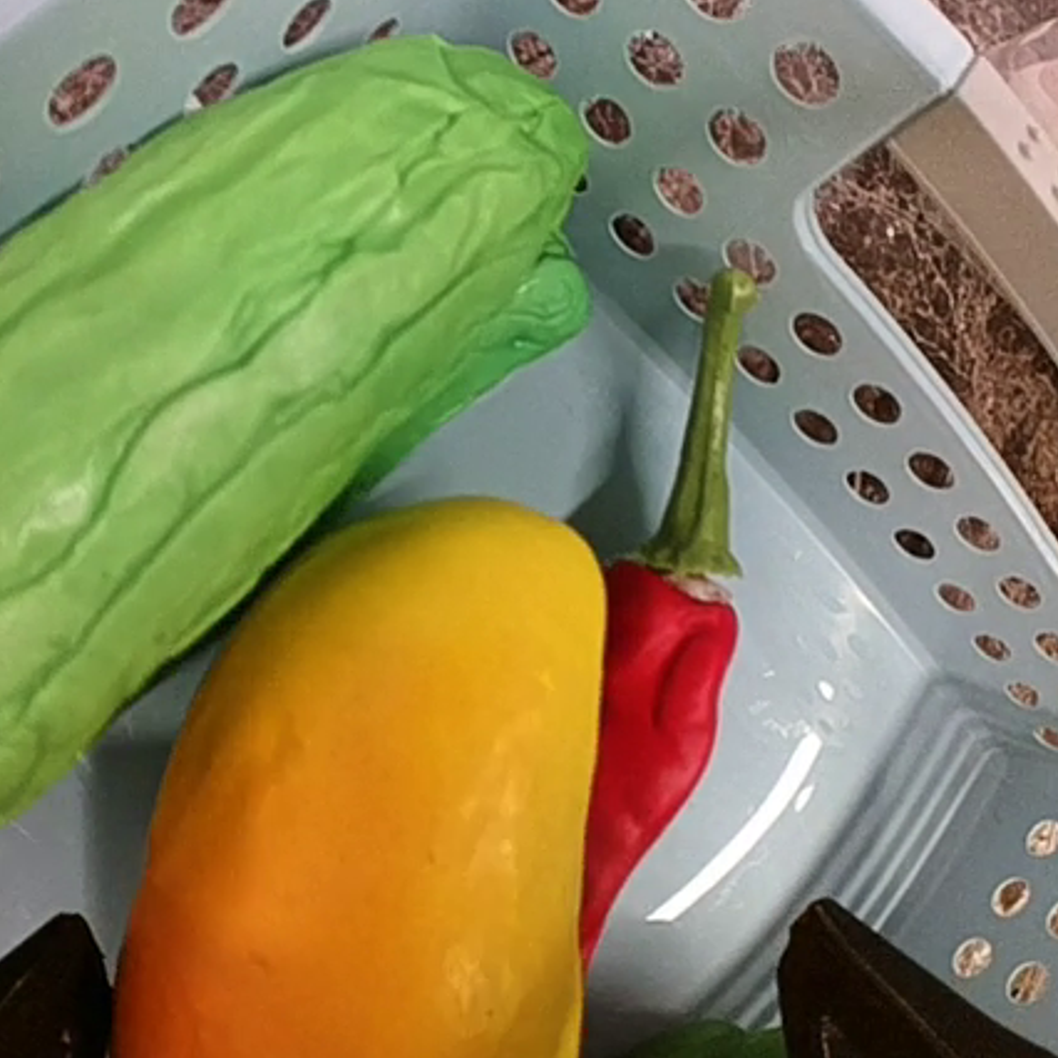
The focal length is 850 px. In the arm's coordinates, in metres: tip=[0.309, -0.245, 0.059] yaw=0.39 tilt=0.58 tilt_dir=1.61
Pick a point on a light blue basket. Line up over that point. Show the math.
Light blue basket: pixel (954, 758)
Where the gripper would land: (448, 965)
Error right in the image ~ 0.123 m
Error up in the image ~ 0.007 m
Image right, in the arm's axes = (cos(yaw), sin(yaw)) = (cos(0.39), sin(0.39)) = (0.925, 0.380)
Image up, in the arm's axes = (-sin(yaw), cos(yaw)) = (-0.380, 0.925)
Move = error right * image right + error up * image up = 0.123 * (0.925, 0.380) + 0.007 * (-0.380, 0.925) = (0.111, 0.053) m
Target = tip + move = (0.309, -0.245) + (0.111, 0.053) = (0.420, -0.192) m
Distance to move = sqrt(0.111**2 + 0.053**2) = 0.123 m
Lined up already (within 0.02 m)? 0.123 >= 0.02, so no
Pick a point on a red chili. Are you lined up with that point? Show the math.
Red chili: pixel (674, 617)
Where the gripper would land: (448, 965)
Error right in the image ~ 0.038 m
Error up in the image ~ 0.042 m
Image right, in the arm's axes = (cos(yaw), sin(yaw)) = (cos(0.39), sin(0.39)) = (0.925, 0.380)
Image up, in the arm's axes = (-sin(yaw), cos(yaw)) = (-0.380, 0.925)
Move = error right * image right + error up * image up = 0.038 * (0.925, 0.380) + 0.042 * (-0.380, 0.925) = (0.019, 0.053) m
Target = tip + move = (0.309, -0.245) + (0.019, 0.053) = (0.328, -0.192) m
Distance to move = sqrt(0.019**2 + 0.053**2) = 0.056 m
Lined up (within 0.02 m)? 0.056 >= 0.02, so no
